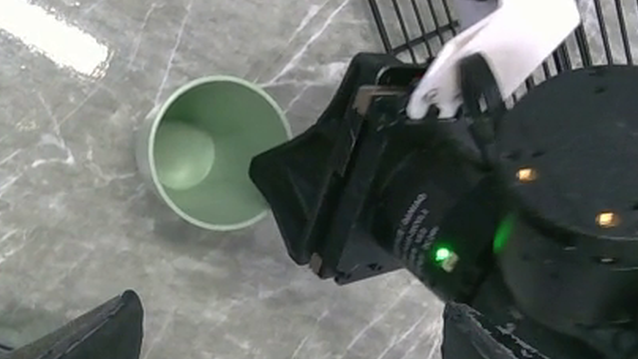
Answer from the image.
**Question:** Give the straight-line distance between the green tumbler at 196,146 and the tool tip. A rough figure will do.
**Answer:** 0.26 meters.

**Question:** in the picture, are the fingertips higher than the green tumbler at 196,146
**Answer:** No.

